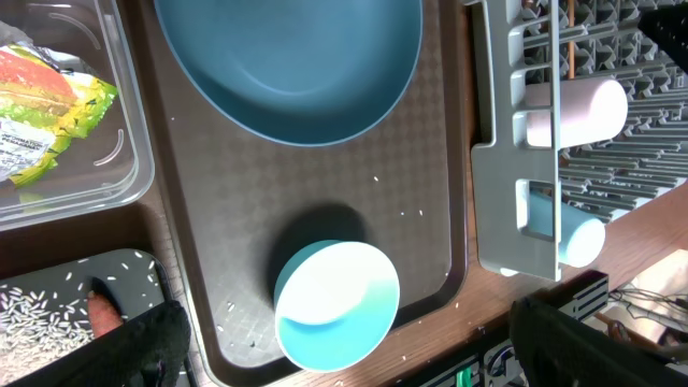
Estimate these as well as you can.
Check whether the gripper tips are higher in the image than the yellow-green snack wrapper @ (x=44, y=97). No.
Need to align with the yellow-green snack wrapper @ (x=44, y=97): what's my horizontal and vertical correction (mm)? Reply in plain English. 167 mm left and 36 mm up in the gripper's own frame.
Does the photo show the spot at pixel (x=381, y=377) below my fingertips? Yes.
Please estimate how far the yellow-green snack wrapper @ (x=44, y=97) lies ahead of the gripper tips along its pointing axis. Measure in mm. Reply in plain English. Approx. 124 mm.
